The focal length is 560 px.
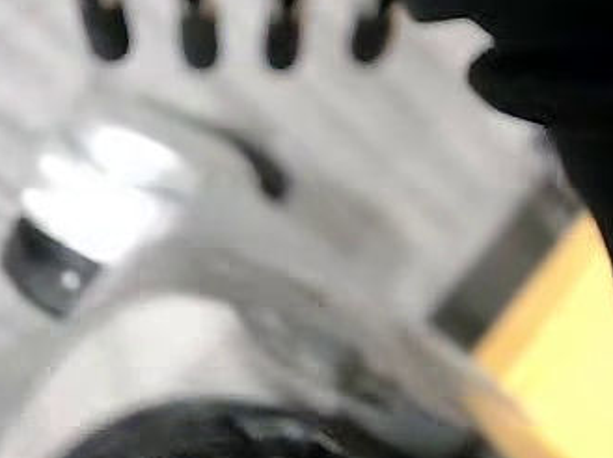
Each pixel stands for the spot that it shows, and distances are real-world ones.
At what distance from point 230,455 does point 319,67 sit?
50.2 centimetres

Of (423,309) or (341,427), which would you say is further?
(423,309)

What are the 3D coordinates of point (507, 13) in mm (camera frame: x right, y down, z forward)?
(29, -31, 84)

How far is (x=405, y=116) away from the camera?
2.007 feet

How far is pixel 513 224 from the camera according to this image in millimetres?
666

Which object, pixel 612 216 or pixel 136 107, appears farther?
pixel 136 107

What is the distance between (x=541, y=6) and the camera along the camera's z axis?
78mm

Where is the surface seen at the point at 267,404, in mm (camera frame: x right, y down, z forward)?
(-9, 38, 128)

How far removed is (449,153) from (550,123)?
0.559 metres

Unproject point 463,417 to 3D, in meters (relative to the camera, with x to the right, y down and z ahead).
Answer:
(0.031, 0.038, 0.125)

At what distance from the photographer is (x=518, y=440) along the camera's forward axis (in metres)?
0.125

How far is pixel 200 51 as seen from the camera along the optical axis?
19.3 centimetres

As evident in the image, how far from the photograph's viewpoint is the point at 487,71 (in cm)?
10.0

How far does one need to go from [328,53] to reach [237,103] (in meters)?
0.111

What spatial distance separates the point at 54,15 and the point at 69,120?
10.1 cm

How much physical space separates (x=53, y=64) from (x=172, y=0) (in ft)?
0.431

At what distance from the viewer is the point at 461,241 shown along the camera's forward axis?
0.646 metres

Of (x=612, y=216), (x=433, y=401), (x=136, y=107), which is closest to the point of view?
(x=612, y=216)

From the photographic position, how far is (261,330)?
0.147 m

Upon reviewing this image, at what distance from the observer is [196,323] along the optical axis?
150 mm

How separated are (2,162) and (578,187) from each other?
20.44 inches

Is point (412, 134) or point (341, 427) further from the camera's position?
point (412, 134)

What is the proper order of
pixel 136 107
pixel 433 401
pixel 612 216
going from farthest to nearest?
pixel 136 107 > pixel 433 401 > pixel 612 216
